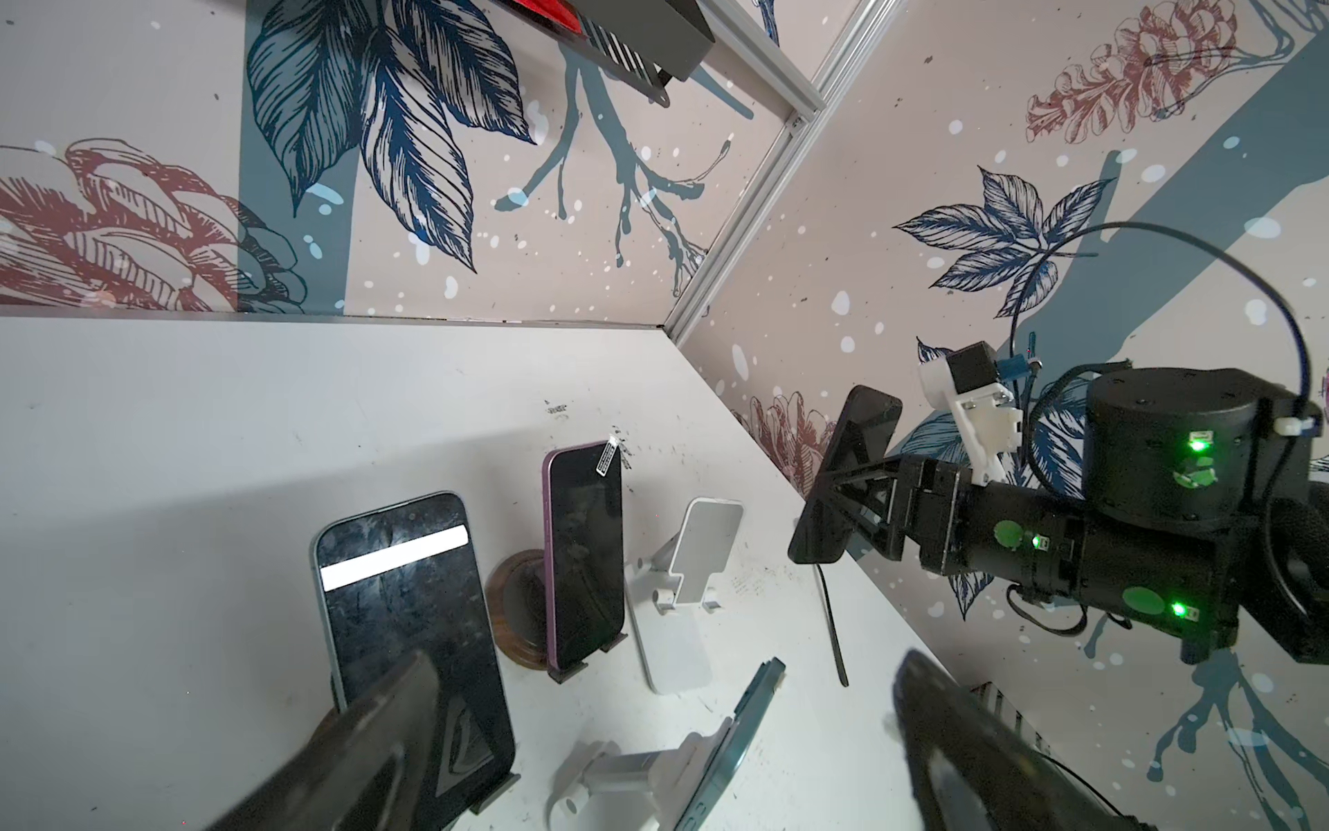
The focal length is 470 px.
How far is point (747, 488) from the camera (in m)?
0.665
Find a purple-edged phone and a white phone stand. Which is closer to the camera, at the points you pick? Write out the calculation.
Purple-edged phone: at (583, 474), depth ~ 33.4 cm
White phone stand: at (666, 595), depth ~ 40.6 cm
Comparison: 33.4 < 40.6
Closer to the camera: purple-edged phone
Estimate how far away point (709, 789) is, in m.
0.200
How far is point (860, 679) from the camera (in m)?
0.524
